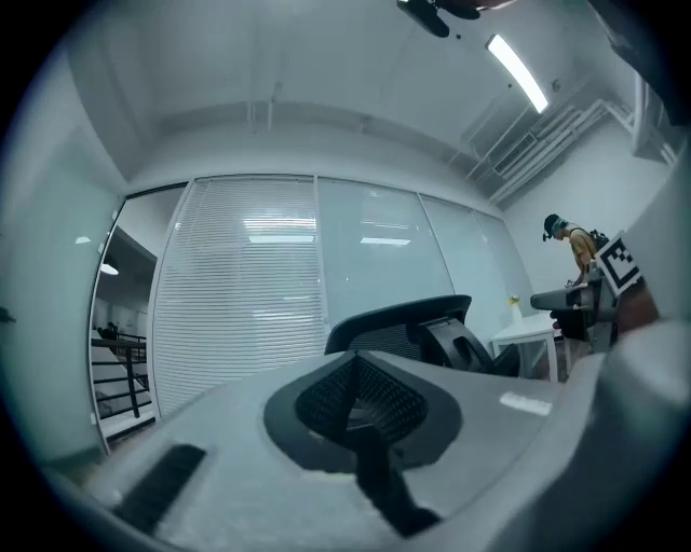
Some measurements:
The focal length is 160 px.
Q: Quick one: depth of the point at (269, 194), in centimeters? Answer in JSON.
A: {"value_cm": 109.3}
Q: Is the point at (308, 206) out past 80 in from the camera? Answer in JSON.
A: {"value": false}
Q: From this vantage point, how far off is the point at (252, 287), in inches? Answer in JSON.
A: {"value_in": 33.6}
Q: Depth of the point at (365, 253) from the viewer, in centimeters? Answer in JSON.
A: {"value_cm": 112.2}
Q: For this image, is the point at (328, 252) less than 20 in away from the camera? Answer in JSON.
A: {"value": false}
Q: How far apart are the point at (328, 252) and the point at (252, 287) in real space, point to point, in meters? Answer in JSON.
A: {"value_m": 0.515}
